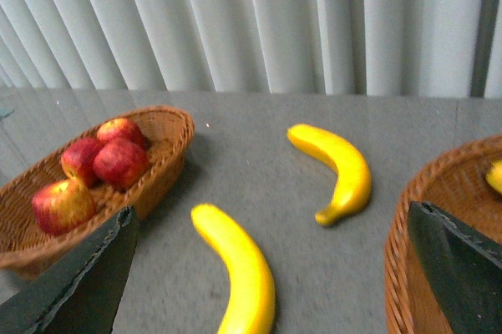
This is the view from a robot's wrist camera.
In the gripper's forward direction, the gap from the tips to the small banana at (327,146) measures 11.2 inches.
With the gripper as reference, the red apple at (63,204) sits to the left.
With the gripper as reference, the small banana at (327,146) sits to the right.
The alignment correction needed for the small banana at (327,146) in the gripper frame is 4.2 inches to the right and 5.9 inches down.
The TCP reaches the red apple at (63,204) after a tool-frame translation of 8.4 inches to the left, 7.7 inches down and 8.8 inches forward.
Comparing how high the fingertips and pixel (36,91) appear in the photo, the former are lower.
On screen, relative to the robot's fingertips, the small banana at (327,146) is higher.
